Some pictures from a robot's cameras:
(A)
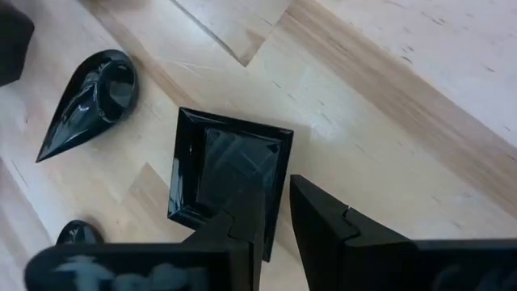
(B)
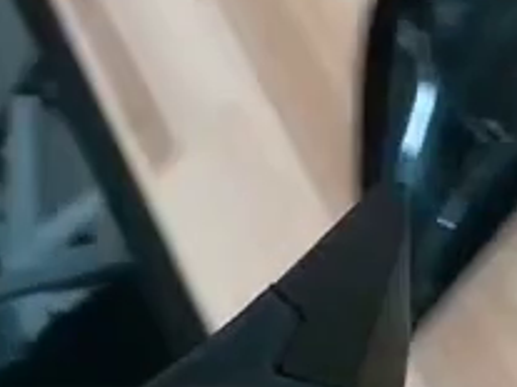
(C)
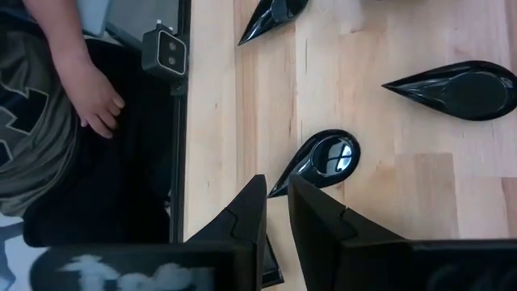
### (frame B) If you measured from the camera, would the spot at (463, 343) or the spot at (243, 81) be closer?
the spot at (463, 343)

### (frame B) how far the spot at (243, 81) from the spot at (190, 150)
0.030 m

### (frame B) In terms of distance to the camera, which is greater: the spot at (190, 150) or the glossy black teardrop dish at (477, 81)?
the spot at (190, 150)

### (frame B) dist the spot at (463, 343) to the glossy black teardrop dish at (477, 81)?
0.060 m

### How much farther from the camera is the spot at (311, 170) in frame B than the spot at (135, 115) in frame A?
0.028 m

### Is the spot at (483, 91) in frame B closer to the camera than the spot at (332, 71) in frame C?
yes

